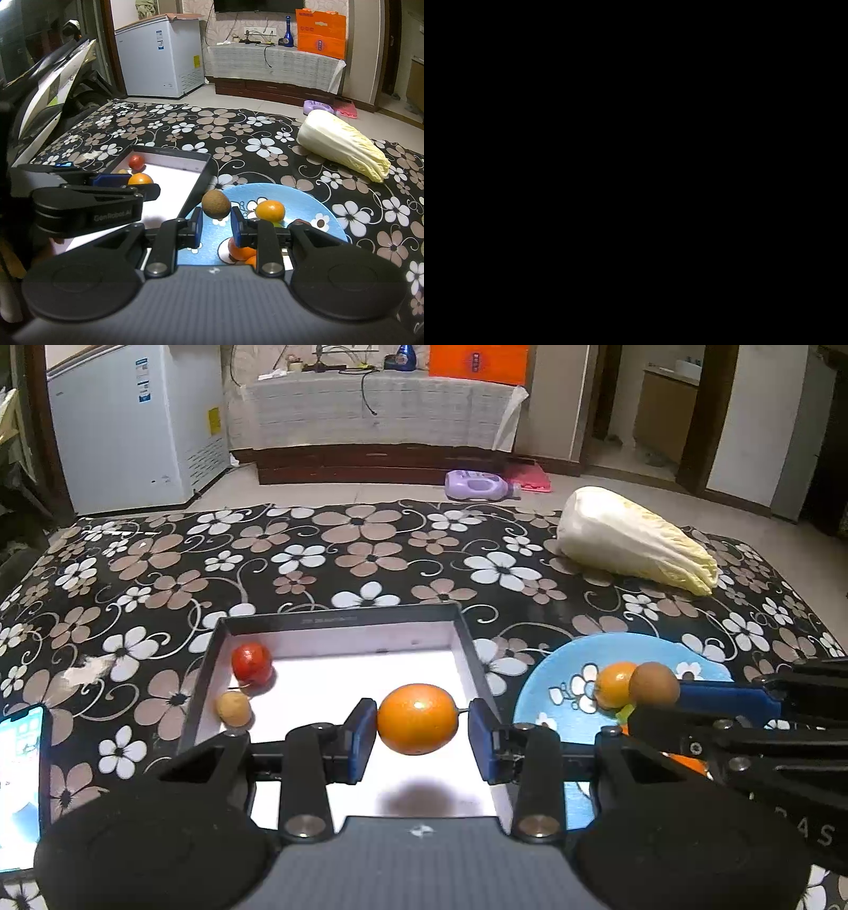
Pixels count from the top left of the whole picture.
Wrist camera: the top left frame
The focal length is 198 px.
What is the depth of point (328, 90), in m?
1.388
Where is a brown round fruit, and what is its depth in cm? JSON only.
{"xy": [216, 204], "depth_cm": 14.6}
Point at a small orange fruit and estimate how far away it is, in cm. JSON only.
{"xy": [270, 211], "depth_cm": 23.4}
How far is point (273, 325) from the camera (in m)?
0.033
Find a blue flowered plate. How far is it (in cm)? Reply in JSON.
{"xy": [300, 196], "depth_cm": 24.8}
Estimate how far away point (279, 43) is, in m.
1.589
